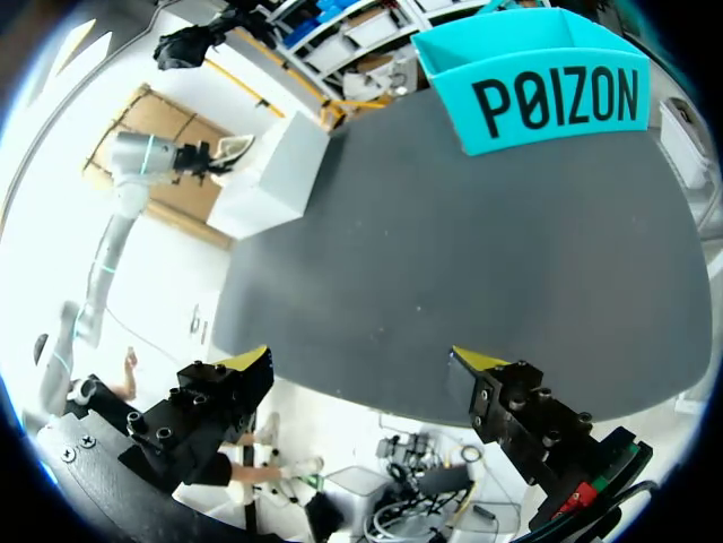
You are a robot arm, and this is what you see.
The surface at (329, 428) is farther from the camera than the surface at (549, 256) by 88cm.
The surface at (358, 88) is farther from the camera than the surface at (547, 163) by 173cm.
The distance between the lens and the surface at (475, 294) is 26cm.
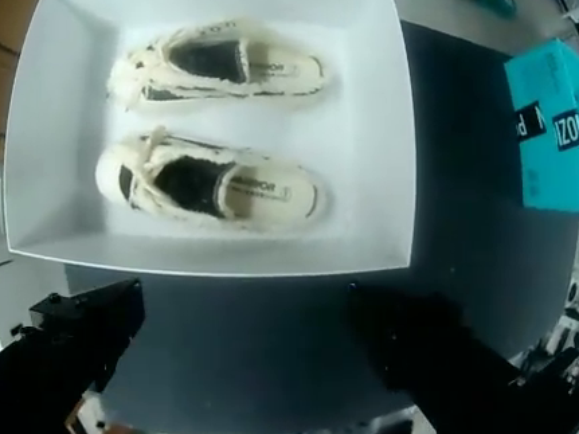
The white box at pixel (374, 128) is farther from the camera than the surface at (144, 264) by 7cm.
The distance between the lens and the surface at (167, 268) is 21cm.
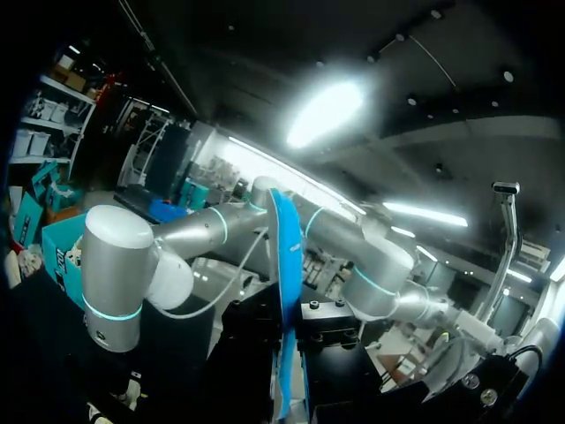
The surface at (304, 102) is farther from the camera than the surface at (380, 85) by 122cm.
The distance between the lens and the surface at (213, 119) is 504cm.
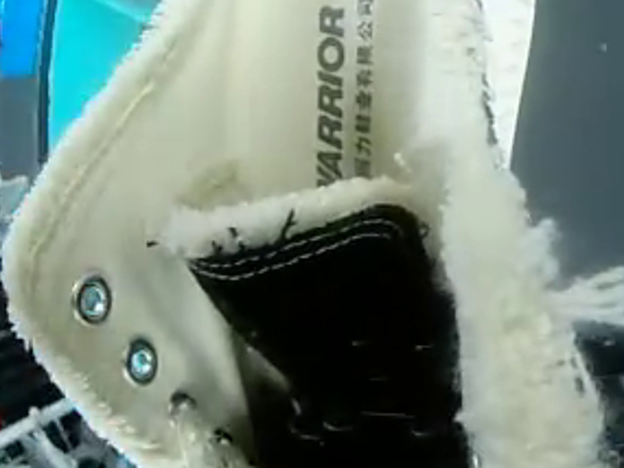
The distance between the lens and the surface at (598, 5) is 26cm.
